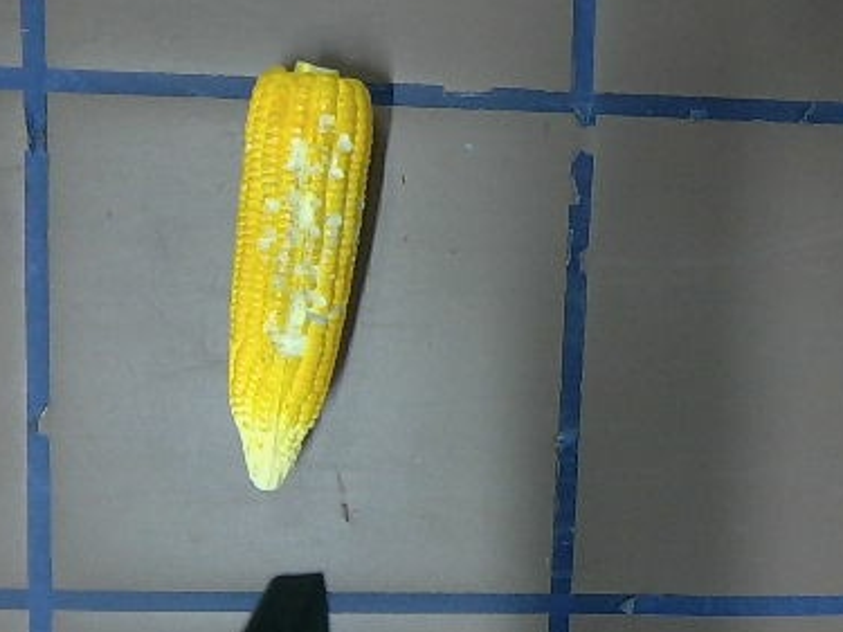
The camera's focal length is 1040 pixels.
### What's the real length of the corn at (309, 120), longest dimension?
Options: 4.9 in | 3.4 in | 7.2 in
7.2 in

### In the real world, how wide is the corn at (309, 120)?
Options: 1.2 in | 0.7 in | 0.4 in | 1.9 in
1.9 in

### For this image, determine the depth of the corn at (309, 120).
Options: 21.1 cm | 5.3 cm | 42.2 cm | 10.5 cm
42.2 cm

